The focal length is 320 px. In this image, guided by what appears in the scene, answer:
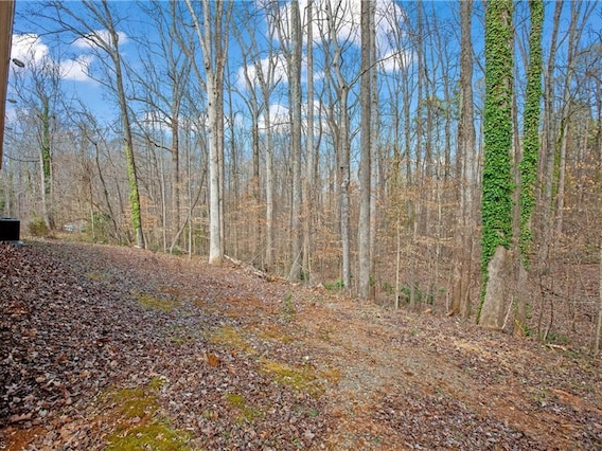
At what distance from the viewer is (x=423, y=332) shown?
20.2 feet

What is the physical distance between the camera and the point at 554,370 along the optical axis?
5.17 metres

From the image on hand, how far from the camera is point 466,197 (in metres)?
9.41

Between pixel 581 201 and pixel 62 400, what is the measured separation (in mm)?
10447

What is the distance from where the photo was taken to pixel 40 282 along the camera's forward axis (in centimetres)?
538

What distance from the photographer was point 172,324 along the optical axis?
4.81 m

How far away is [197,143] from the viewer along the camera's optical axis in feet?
76.5

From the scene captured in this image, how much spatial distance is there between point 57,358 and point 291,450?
255 cm

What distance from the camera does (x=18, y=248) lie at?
7954 mm

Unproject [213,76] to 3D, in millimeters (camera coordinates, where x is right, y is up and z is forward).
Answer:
(-2653, 4520, 9826)

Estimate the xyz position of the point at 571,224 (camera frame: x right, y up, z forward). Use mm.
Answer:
(5958, 13, 7152)

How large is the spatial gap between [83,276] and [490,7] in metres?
10.3

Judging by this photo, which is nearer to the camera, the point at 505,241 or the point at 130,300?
the point at 130,300

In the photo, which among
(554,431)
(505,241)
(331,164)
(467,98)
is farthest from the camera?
(331,164)

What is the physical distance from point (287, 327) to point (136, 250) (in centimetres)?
886

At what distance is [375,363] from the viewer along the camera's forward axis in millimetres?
4547

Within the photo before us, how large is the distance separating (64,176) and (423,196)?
2096 centimetres

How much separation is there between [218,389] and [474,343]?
4.77m

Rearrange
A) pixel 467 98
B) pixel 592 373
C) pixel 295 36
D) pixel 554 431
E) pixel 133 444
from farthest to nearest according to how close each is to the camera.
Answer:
pixel 295 36 → pixel 467 98 → pixel 592 373 → pixel 554 431 → pixel 133 444

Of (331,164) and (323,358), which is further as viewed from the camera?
(331,164)

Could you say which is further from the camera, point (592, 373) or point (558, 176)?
point (558, 176)

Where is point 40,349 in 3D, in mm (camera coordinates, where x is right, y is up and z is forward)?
(-2725, -1303, 3386)

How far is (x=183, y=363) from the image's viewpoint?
361 centimetres
